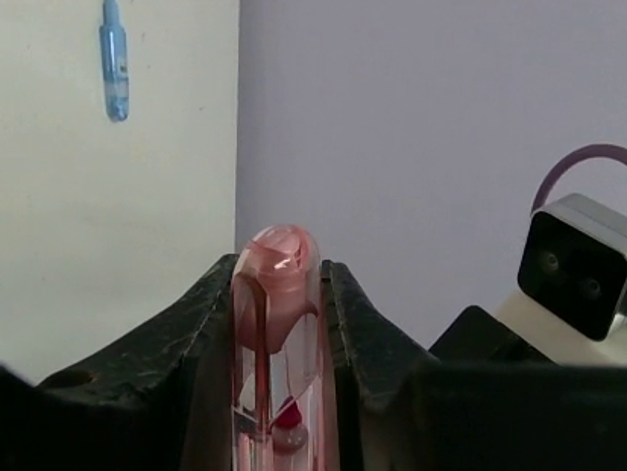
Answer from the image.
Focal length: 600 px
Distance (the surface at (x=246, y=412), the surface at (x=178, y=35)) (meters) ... 0.594
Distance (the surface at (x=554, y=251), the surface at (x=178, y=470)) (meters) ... 0.177
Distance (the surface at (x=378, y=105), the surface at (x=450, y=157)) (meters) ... 0.123
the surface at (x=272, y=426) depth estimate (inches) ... 5.3
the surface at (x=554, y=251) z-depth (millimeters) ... 220
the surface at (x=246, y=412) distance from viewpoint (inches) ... 5.3
